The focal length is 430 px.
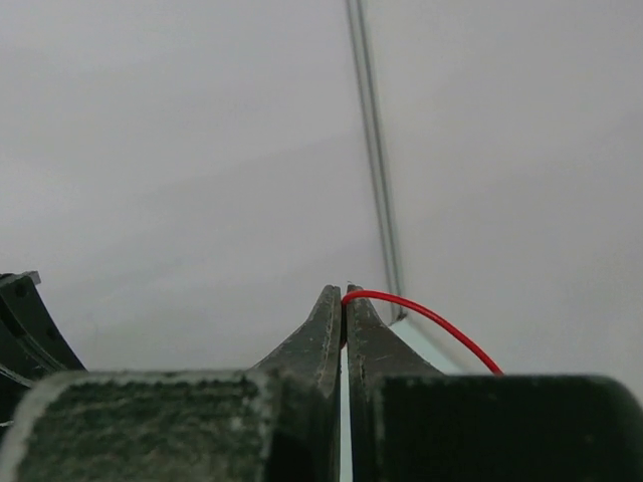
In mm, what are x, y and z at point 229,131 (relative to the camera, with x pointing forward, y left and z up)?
(781, 162, 196)

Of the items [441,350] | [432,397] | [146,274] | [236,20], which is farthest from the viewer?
[441,350]

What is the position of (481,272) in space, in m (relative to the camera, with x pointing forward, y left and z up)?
(0.714, -0.272, -0.053)

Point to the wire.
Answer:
(419, 310)

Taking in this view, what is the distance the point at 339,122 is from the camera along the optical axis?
2.793 feet

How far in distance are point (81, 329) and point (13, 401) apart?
600mm

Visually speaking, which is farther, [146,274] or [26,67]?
[146,274]

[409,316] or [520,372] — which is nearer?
[520,372]

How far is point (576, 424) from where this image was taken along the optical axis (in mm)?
31

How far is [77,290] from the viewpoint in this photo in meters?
0.78

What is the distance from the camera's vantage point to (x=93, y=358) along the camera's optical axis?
2.724 feet

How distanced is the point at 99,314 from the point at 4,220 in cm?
21.8

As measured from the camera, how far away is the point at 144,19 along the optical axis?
0.68m

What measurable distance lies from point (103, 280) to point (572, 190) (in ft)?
2.49

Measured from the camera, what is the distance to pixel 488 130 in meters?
0.60

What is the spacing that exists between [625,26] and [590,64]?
0.156 ft

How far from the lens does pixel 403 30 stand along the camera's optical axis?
71.0cm

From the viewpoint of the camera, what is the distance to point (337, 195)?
906 millimetres
